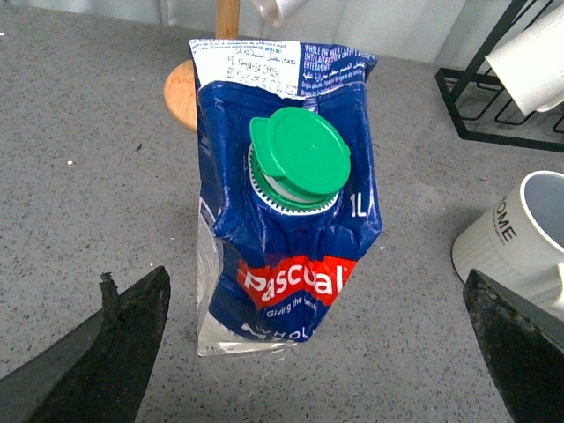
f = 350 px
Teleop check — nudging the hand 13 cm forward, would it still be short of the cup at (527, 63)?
Yes.
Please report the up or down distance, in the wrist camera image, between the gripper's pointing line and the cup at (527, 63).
Up 2.4 cm.
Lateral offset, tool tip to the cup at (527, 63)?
Right 24.0 cm.
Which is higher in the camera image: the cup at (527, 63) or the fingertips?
The cup at (527, 63).
